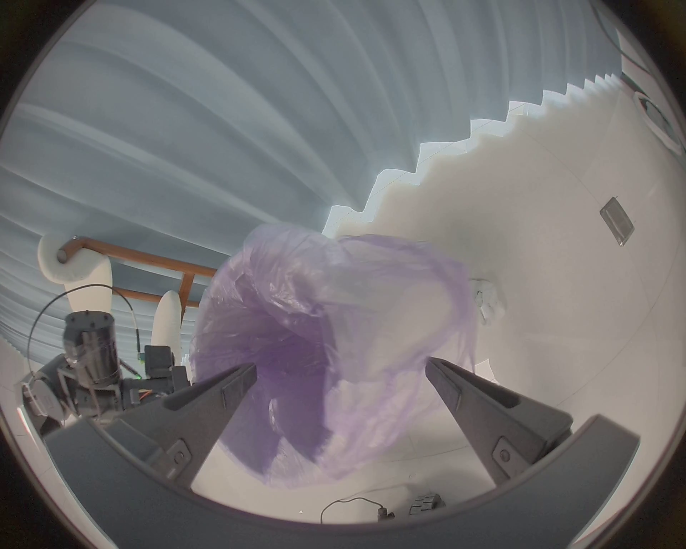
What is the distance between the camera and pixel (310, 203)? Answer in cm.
55.0 centimetres
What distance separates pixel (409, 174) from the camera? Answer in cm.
51.2 centimetres
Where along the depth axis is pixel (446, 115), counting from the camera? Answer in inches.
14.3 inches
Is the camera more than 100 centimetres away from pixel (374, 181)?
no
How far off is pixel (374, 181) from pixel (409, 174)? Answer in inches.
4.5 inches
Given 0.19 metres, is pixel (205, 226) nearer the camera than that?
no
